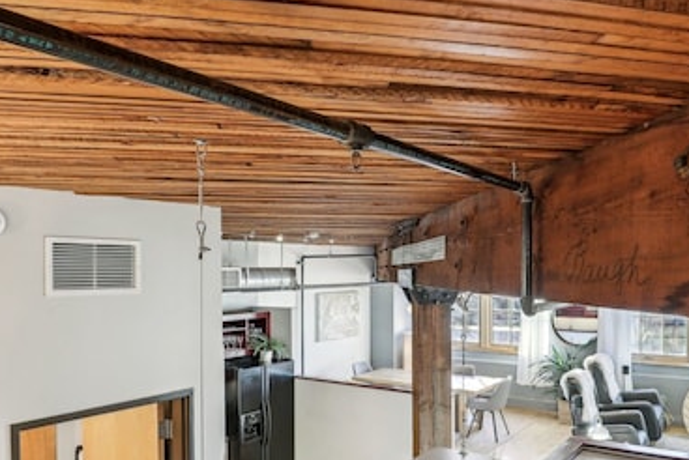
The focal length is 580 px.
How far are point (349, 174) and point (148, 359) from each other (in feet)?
5.76

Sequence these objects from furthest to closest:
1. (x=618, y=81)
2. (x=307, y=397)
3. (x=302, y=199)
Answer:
(x=307, y=397)
(x=302, y=199)
(x=618, y=81)

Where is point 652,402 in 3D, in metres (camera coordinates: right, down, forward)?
(4.01, 2.25, 6.96)

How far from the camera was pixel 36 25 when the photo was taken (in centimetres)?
79

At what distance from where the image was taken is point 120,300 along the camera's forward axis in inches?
129

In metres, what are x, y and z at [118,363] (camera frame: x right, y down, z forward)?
(-1.16, 0.71, 3.23)

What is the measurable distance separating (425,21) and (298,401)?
6.54 meters

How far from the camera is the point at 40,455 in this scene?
14.5ft

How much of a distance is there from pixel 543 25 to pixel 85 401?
2.96m

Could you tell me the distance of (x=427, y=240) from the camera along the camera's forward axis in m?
3.22

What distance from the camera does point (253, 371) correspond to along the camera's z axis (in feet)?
21.2

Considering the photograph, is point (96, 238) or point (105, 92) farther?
point (96, 238)

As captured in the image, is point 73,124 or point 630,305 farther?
point 73,124

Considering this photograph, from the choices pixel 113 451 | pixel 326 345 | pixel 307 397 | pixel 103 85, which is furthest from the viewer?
pixel 326 345

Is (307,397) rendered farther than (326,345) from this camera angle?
No

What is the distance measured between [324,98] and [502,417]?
828cm

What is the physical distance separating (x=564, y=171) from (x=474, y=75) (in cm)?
69

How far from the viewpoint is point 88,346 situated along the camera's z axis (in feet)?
10.3

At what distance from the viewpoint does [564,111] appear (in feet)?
4.31

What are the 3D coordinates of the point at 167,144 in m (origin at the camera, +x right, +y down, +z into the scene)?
(-0.53, -0.26, 1.95)

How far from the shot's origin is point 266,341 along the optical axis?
271 inches

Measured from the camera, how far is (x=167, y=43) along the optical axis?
1.11 meters

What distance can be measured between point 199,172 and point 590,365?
6467mm
